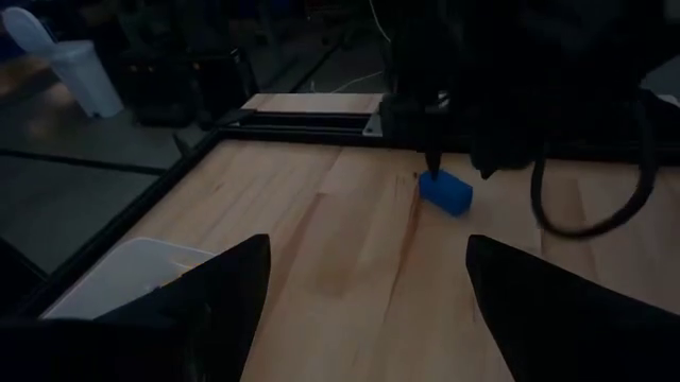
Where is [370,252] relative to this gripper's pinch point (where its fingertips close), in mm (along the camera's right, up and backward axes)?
(21, -46, -279)

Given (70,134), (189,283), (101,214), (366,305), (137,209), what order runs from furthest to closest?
(70,134) > (101,214) > (137,209) > (366,305) > (189,283)

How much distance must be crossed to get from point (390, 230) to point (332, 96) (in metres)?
0.396

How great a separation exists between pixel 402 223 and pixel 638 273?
8.99 inches

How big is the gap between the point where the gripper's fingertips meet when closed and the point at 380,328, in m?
0.234

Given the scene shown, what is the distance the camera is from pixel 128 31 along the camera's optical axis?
9.424ft

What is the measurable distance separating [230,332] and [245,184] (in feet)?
1.552

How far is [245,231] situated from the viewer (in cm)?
44.9

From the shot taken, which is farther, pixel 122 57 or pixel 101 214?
pixel 122 57

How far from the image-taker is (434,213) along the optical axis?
0.417 meters

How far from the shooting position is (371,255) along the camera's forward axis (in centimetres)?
38.4

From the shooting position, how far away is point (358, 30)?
3538 mm

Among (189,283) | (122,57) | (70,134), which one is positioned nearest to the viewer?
(189,283)

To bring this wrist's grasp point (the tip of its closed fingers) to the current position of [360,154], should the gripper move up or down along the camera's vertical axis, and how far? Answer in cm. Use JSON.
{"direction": "up", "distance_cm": 8.2}

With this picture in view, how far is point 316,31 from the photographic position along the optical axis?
3.688 metres

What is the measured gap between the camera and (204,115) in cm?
256.4

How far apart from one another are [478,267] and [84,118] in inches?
162.75

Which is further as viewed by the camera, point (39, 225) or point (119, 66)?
point (119, 66)

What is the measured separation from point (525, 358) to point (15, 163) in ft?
12.334

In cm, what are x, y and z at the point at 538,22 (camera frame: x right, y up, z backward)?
(11.2, 9.8, -19.4)

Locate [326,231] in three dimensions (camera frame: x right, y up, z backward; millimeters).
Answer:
(-20, -46, -424)

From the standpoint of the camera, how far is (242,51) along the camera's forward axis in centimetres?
229.4

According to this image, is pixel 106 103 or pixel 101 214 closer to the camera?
pixel 101 214

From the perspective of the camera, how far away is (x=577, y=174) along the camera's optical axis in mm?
428

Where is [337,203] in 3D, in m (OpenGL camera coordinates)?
(-0.007, -0.012, -0.461)

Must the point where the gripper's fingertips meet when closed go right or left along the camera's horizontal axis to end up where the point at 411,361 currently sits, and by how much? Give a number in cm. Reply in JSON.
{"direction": "right", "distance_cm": 4.8}

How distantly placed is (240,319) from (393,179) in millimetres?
409
